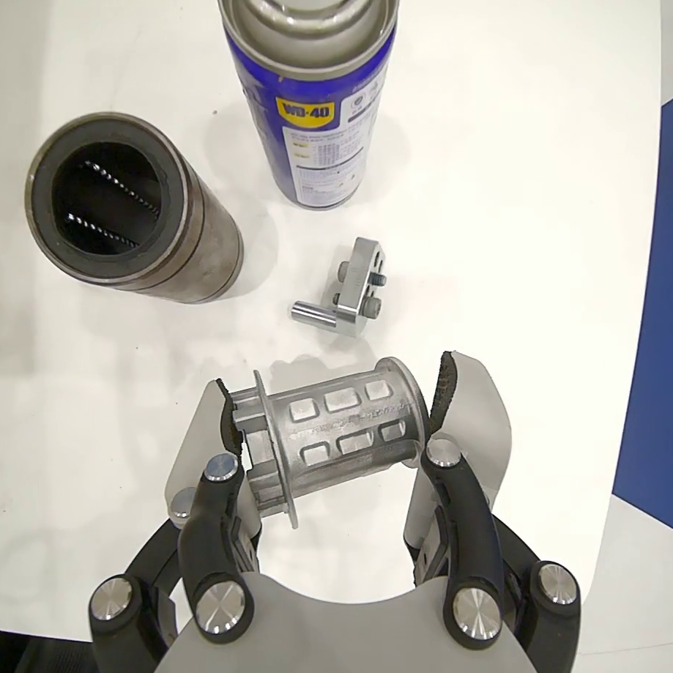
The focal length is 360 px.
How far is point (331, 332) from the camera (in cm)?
17.9
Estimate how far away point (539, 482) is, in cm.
19.7
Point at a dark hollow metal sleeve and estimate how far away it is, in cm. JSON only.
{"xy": [134, 214], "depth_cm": 13.6}
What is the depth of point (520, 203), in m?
0.178
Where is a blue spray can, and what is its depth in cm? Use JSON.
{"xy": [315, 98], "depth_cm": 8.8}
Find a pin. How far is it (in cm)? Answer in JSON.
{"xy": [314, 314], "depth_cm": 16.3}
